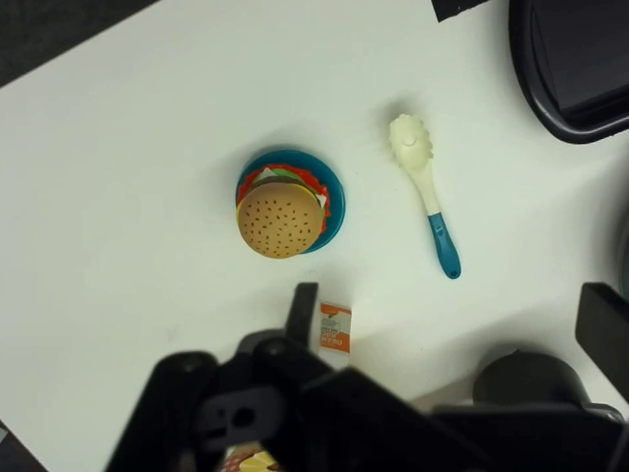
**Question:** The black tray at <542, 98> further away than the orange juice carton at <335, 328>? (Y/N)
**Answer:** N

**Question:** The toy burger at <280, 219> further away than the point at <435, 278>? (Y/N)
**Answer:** N

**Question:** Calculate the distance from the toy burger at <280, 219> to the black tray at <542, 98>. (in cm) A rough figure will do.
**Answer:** 22

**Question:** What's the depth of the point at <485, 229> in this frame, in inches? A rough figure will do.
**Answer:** 17

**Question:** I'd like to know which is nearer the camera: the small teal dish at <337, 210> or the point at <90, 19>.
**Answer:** small teal dish at <337, 210>

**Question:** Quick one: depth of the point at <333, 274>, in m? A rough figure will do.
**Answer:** 0.47

